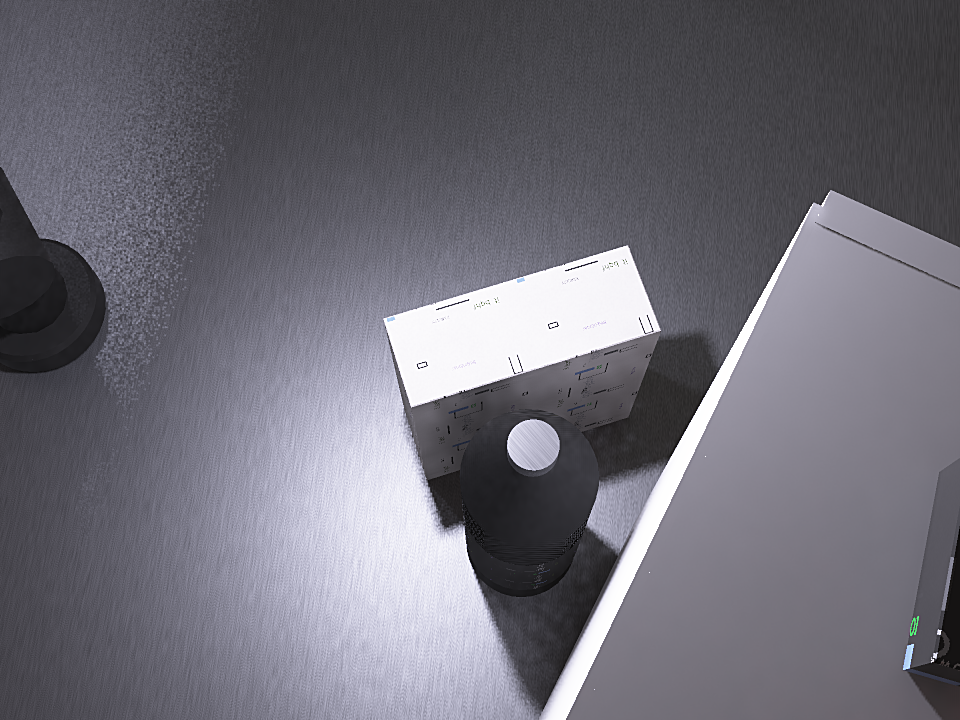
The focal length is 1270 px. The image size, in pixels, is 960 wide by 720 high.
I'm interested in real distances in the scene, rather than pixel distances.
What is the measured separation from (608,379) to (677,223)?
0.24 m

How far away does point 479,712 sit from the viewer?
3.204 ft

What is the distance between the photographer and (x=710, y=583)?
41.3 cm

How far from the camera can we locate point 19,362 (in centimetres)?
103.9

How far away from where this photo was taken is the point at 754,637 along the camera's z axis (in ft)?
1.34

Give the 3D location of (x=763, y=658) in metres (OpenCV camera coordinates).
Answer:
(0.091, 0.095, 0.405)

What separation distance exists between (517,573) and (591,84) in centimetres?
48.2

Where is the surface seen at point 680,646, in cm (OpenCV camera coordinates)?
(6.4, 9.2, 40.6)

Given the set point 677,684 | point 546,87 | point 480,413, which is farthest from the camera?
point 546,87

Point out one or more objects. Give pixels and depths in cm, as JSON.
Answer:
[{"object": "bottle", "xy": [526, 499], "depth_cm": 75.3}]

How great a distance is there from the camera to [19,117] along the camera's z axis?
3.750ft

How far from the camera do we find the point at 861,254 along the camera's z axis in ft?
1.47

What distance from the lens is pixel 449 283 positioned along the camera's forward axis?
1.09m

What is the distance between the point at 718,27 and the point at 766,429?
0.82 meters

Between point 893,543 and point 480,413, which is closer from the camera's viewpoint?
point 893,543

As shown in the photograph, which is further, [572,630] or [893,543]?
[572,630]

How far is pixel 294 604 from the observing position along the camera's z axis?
3.293ft

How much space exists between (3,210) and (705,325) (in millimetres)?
565
